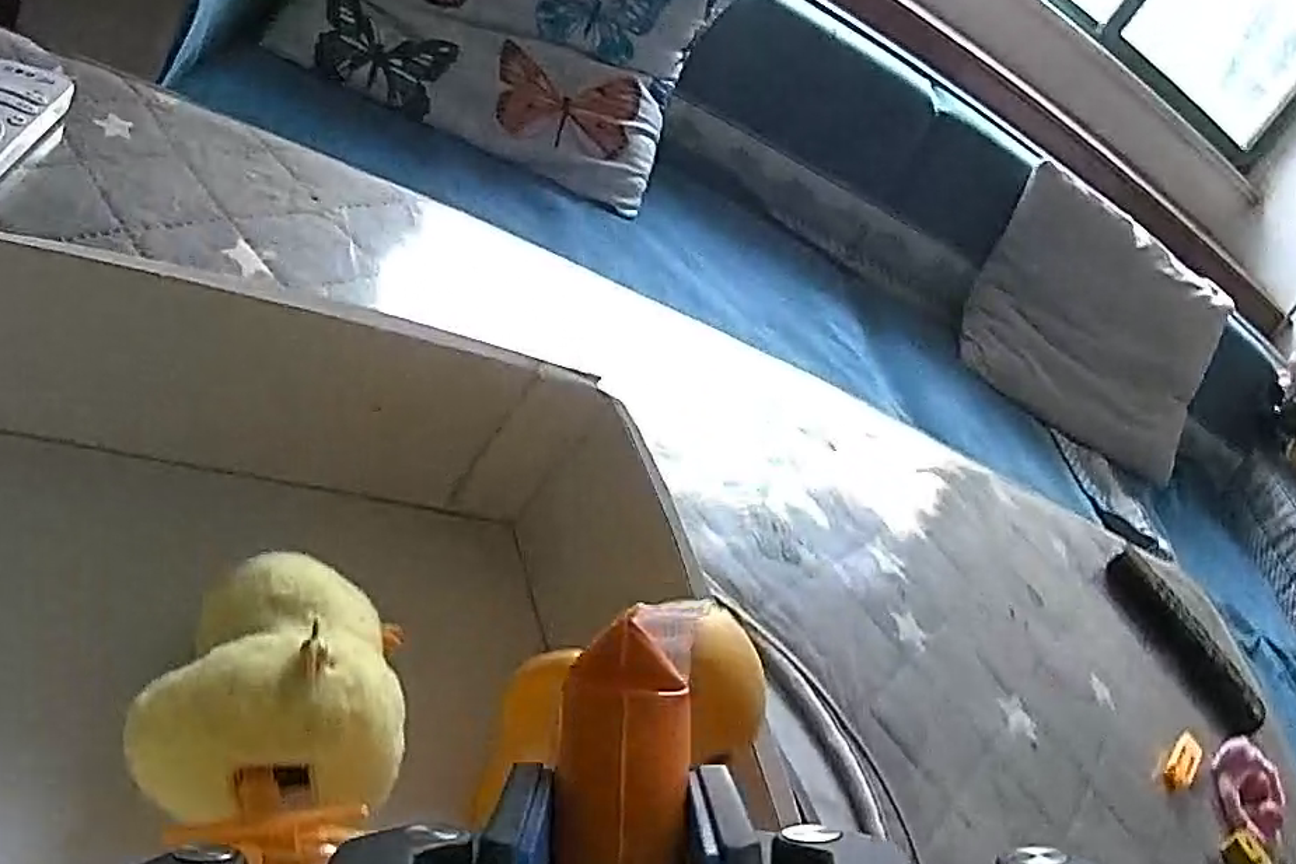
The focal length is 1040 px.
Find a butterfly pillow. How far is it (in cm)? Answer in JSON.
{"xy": [503, 3], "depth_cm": 137.3}
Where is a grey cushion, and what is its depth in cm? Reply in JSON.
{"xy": [1092, 339], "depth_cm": 190.6}
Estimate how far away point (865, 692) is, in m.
0.430
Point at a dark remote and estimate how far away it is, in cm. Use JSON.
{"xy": [1190, 640], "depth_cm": 64.2}
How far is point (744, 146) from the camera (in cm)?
176.3
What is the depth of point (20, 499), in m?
0.266
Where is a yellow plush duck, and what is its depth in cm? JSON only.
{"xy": [272, 703], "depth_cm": 21.7}
